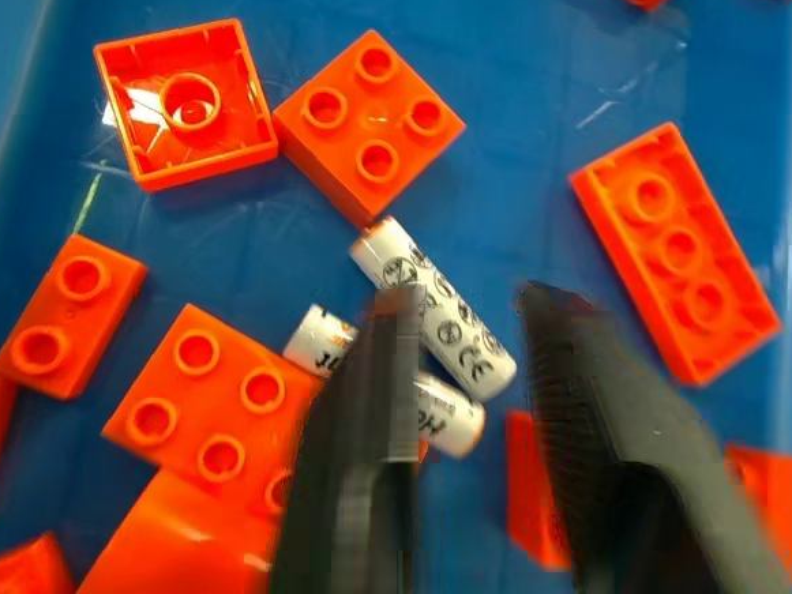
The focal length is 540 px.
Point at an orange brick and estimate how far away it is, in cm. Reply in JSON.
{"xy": [52, 349], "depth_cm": 10.6}
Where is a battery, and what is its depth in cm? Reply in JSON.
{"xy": [389, 256], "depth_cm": 12.3}
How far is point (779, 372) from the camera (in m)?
0.147
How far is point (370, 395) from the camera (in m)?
0.069
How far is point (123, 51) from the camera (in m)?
0.112
